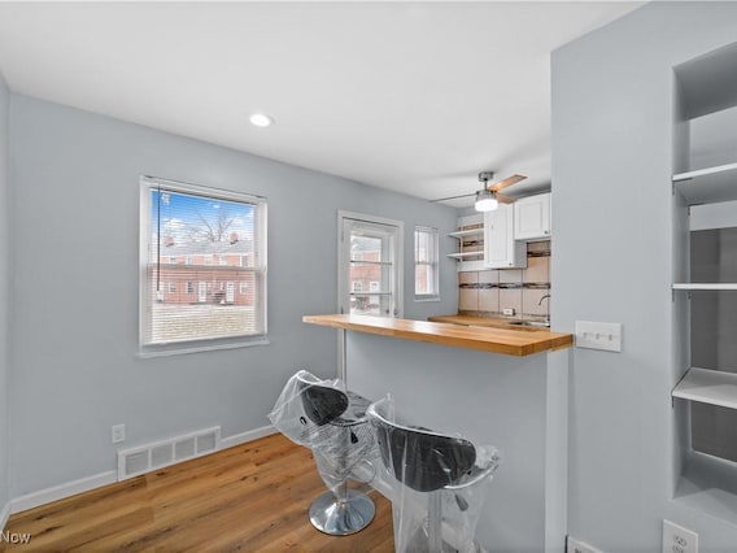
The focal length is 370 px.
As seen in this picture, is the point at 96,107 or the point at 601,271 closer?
the point at 601,271

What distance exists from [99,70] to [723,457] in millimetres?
3763

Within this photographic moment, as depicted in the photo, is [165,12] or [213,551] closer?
[165,12]

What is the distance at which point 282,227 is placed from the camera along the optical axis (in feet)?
11.4

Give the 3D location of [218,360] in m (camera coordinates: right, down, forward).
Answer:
(-1.25, 0.70, 3.07)

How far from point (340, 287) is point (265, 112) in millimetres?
1922

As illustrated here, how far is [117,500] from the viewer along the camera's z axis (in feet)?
7.75

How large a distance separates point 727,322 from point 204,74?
119 inches

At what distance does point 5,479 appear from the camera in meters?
2.19

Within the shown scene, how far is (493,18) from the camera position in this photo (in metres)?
1.62

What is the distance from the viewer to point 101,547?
76.6 inches

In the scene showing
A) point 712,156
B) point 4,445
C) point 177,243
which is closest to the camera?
point 712,156

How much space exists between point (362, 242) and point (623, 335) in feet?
10.2

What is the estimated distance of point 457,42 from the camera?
70.0 inches

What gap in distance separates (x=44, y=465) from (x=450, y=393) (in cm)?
258

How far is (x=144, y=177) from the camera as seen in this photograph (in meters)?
2.74

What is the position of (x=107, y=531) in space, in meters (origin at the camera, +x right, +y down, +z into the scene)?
(-1.46, 1.43, 2.07)

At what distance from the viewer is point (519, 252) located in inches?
177

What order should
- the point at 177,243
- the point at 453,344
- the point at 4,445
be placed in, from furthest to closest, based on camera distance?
the point at 177,243 → the point at 4,445 → the point at 453,344

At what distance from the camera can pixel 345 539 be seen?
77.9 inches

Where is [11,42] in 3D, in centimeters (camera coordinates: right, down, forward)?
(-175, -115, 182)

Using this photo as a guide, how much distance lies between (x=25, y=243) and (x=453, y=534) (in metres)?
2.97

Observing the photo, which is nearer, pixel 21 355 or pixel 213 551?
pixel 213 551
